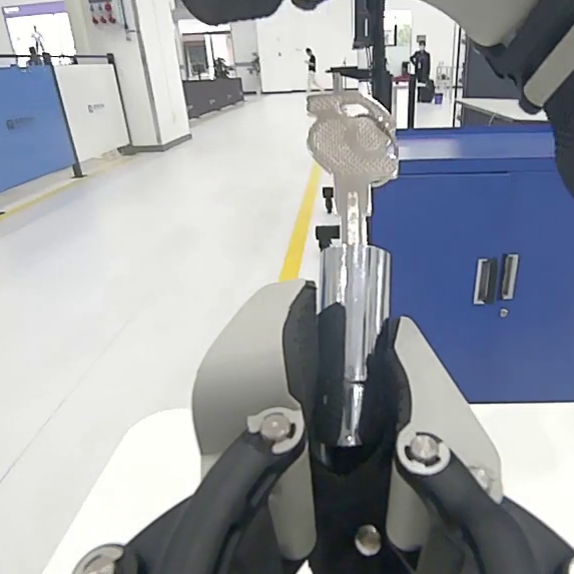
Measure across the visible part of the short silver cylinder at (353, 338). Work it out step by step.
Real span ≈ 4.9 cm
Edge pixels: (351, 446), (355, 248)
Apparent span = sqrt((355 - 351)^2 + (446 - 248)^2) = 198 px
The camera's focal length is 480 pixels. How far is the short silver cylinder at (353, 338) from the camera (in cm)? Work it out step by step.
Distance = focal length * real span / apparent span = 480 * 4.9 / 198 = 11.9 cm
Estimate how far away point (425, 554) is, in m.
0.087
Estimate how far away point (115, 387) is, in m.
1.654
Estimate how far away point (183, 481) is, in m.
0.482
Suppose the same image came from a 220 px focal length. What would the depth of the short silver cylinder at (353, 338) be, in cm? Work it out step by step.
Distance = focal length * real span / apparent span = 220 * 4.9 / 198 = 5.4 cm
